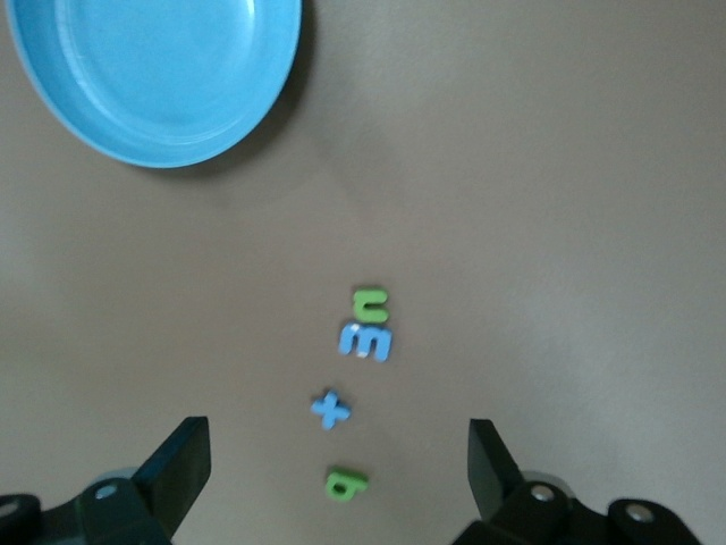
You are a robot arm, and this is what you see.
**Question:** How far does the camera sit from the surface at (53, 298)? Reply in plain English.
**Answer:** The surface at (53, 298) sits about 0.362 m away.

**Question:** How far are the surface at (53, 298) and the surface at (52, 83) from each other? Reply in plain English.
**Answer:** The distance is about 0.168 m.

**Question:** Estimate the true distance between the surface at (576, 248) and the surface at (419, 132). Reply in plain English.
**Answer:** Just about 0.133 m.

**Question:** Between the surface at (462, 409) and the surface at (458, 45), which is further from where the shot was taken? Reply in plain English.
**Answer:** The surface at (462, 409) is further away.

